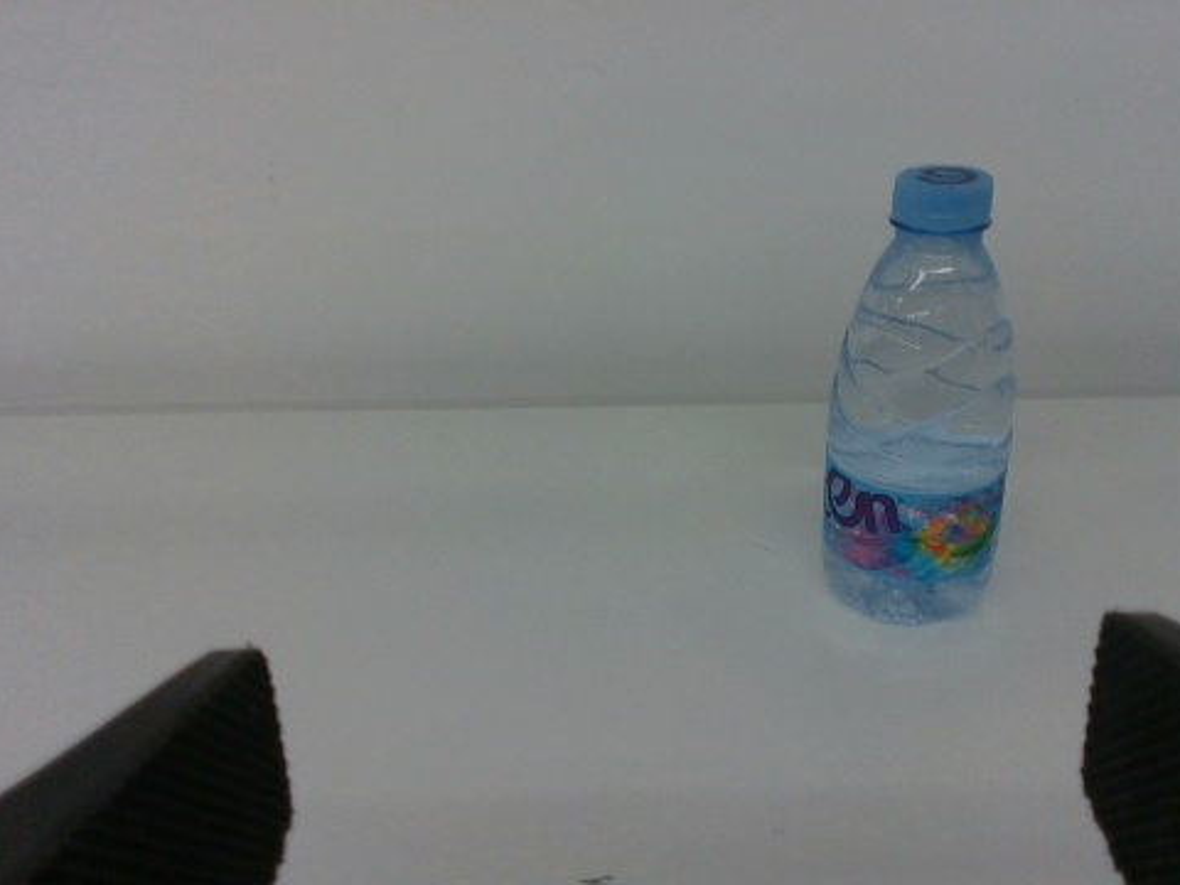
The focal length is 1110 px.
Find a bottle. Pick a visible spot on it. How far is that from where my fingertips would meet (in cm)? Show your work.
Where the fingertips would meet: pixel (697, 747), depth ~ 11.9 cm
Bottle: pixel (920, 404), depth ~ 37.3 cm
Ahead = object depth - fingertip depth = 37.3 - 11.9 = 25.4 cm
Right of the fingertips ~ 9.1 cm
Down from the fingertips ~ -4.7 cm
Straight-line distance = sqrt(ahead**2 + right**2 + down**2) = sqrt(25.4**2 + 9.1**2 + (-4.7)**2) = 27.4 cm
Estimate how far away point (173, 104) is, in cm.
58.2
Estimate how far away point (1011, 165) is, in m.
0.605
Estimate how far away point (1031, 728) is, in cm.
37.9
